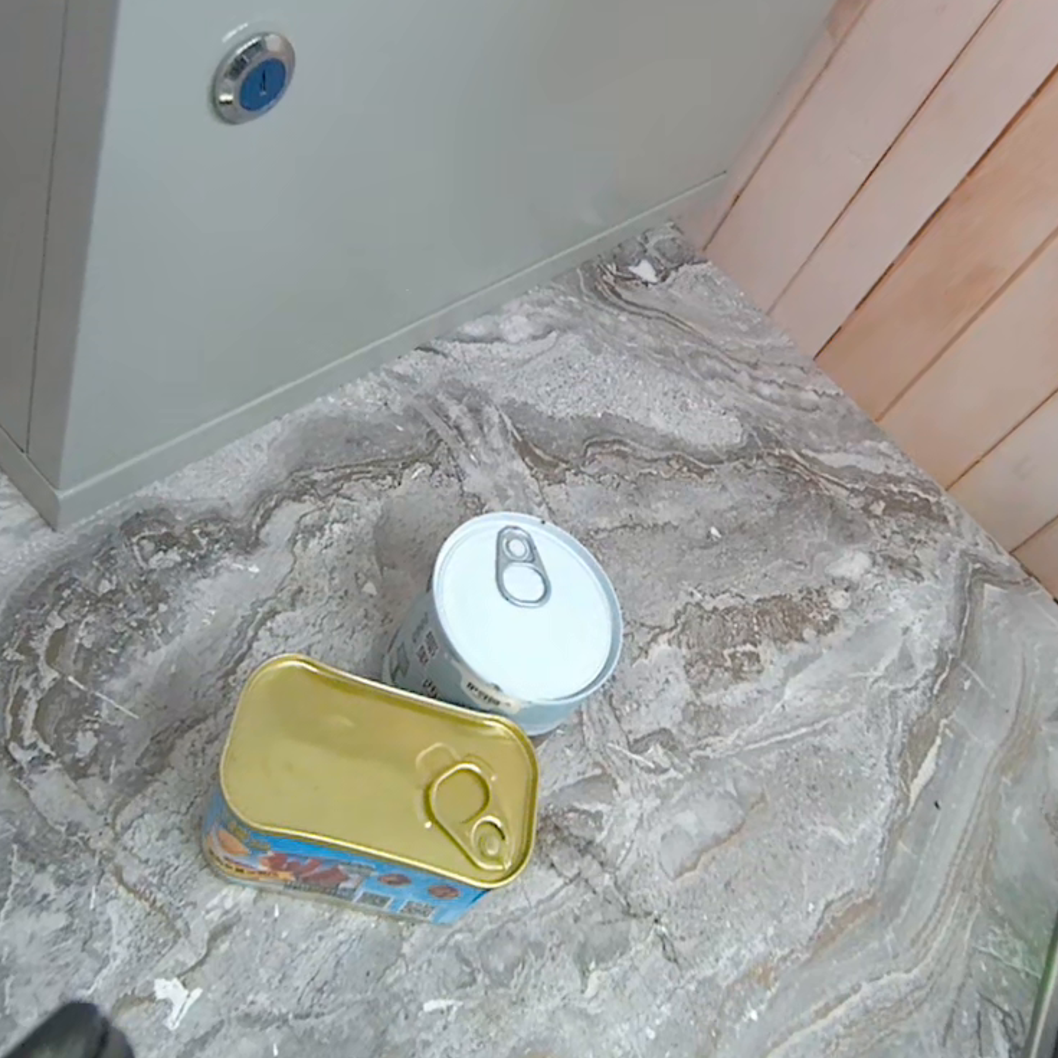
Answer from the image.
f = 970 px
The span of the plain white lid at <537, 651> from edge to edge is 7.3 centimeters.
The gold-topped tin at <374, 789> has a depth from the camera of 30.2 centimeters.
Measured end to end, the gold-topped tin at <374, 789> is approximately 10.0 centimeters.
